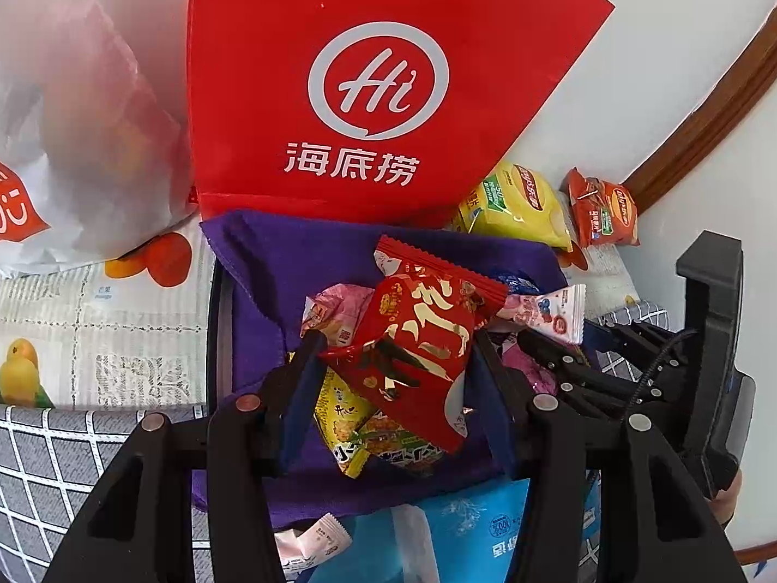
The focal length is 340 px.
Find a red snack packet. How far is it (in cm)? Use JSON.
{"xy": [405, 360], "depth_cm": 9.9}
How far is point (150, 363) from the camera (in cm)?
18.2
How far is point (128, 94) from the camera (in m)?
0.15
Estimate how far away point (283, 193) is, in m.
0.24
